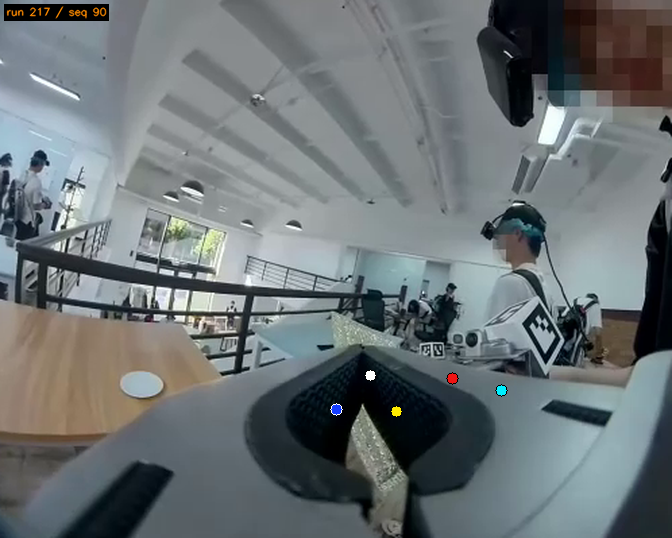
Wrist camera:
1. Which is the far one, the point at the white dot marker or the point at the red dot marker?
the point at the white dot marker
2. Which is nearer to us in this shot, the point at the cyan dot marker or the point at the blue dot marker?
the point at the cyan dot marker
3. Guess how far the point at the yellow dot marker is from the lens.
2.5 inches
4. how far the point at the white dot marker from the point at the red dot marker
1.4 inches
